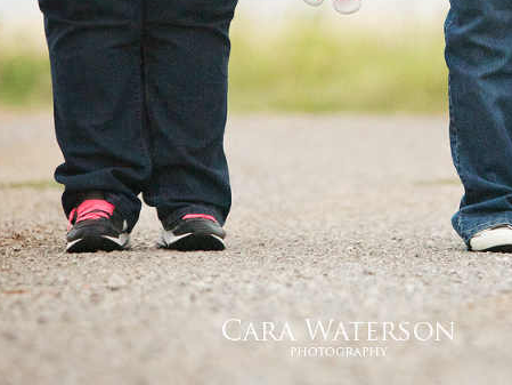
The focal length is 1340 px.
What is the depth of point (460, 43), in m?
2.945
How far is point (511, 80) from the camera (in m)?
2.965
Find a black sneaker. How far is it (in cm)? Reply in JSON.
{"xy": [193, 234], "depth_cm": 292.0}
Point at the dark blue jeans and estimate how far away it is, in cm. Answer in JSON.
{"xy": [139, 15], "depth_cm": 296.9}
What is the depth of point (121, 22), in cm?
293.6
